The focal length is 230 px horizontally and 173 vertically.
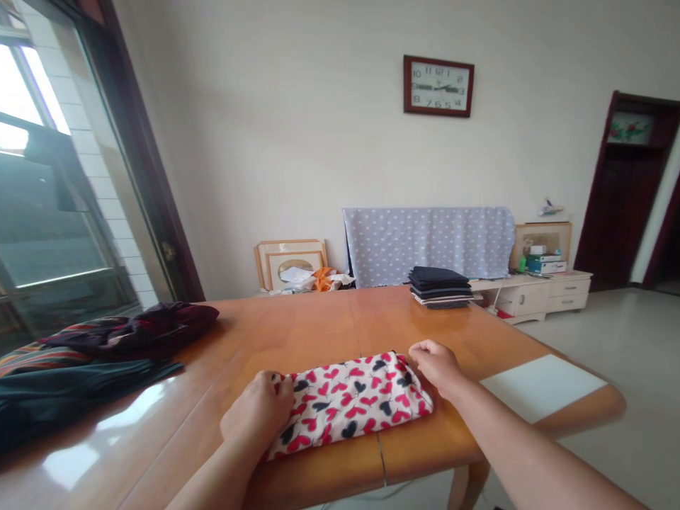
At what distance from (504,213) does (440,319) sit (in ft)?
4.981

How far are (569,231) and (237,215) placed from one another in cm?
307.8

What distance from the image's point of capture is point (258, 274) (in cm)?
189.1

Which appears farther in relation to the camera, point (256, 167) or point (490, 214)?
point (256, 167)

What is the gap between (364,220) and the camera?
1.499 m

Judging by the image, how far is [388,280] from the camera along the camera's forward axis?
1649mm

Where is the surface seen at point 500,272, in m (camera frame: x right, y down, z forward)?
(1.361, 0.200, 1.677)

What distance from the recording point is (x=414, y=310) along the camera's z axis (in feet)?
2.451

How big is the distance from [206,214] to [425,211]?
158.2 cm

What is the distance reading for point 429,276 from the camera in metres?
0.702

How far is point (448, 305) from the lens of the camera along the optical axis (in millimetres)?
733

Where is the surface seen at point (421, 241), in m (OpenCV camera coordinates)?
(0.603, -0.133, 1.568)

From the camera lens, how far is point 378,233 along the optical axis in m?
1.539

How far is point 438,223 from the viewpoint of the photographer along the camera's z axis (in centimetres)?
154.2

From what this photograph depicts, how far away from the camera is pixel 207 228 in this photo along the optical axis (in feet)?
6.258

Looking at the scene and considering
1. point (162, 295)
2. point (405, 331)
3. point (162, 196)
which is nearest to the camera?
point (405, 331)

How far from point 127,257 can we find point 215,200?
701 millimetres

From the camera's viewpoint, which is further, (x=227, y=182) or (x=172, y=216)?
(x=227, y=182)

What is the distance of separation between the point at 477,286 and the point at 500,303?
1.169 ft

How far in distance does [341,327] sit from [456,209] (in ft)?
4.546

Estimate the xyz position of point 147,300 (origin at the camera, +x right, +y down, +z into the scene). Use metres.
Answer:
(-1.220, 0.400, 1.751)

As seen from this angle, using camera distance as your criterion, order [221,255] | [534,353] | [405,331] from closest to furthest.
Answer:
1. [534,353]
2. [405,331]
3. [221,255]

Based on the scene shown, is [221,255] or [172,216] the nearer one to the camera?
[172,216]
